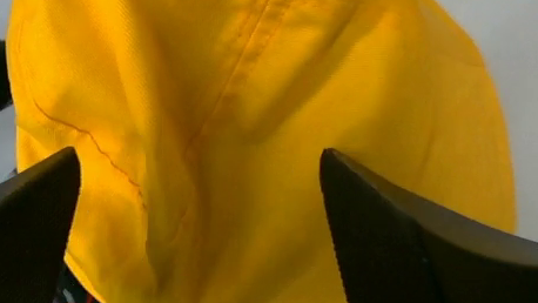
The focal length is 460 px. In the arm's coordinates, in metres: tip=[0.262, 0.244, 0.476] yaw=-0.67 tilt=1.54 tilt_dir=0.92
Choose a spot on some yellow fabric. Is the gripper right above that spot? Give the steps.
Yellow fabric: at (214, 27)
Where the gripper would land: (228, 179)
Error right in the picture ≈ 0.013 m (measured in the arm's xy plane; from this camera angle, the point appears left of the landing spot)
Error up in the picture ≈ 0.036 m
Picture right, in the arm's axes = (cos(yaw), sin(yaw)) = (cos(-0.67), sin(-0.67)) = (0.784, -0.621)
Picture up, in the arm's axes = (-sin(yaw), cos(yaw)) = (0.621, 0.784)
Move = error right * picture right + error up * picture up = 0.013 * (0.784, -0.621) + 0.036 * (0.621, 0.784) = (0.033, 0.020) m
Target = tip + move = (0.262, 0.244) + (0.033, 0.020) = (0.295, 0.264) m
Length of the move = sqrt(0.033^2 + 0.020^2) = 0.039 m
Lined up (within 0.02 m)? 0.039 >= 0.02, so no
